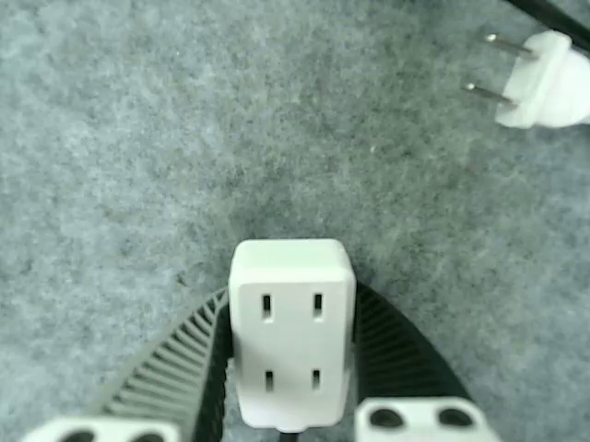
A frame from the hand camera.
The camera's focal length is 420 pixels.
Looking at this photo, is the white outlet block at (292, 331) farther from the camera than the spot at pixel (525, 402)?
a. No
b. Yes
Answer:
a
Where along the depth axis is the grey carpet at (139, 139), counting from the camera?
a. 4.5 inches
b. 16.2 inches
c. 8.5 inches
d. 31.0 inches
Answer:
a
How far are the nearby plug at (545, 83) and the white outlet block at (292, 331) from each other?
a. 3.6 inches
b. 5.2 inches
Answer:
a
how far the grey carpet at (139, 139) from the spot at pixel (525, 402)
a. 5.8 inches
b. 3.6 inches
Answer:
a
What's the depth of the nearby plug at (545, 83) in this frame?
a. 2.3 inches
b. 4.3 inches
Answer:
b
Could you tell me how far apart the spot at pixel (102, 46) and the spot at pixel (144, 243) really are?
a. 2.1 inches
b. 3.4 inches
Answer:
a
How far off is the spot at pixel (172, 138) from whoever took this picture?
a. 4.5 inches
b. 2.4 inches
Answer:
a
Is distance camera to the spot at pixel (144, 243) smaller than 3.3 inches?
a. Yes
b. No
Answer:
b
